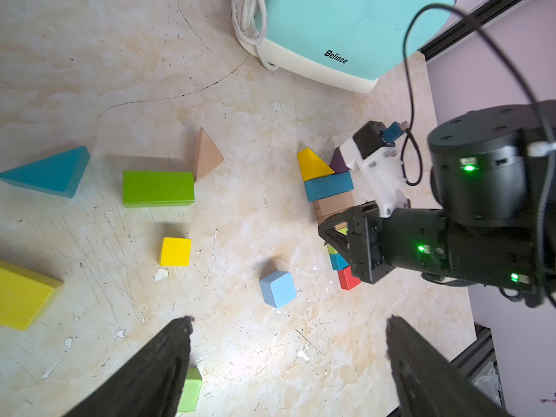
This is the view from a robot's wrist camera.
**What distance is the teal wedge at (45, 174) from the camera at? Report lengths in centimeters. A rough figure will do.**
18 centimeters.

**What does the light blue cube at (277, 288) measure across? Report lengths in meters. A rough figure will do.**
0.04 meters.

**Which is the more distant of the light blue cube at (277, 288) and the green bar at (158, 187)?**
The light blue cube.

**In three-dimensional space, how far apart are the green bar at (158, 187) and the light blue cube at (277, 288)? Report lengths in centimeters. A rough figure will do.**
16 centimeters.

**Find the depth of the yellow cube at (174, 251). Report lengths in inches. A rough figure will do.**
9 inches.

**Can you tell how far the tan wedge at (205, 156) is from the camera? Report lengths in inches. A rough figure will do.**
10 inches.

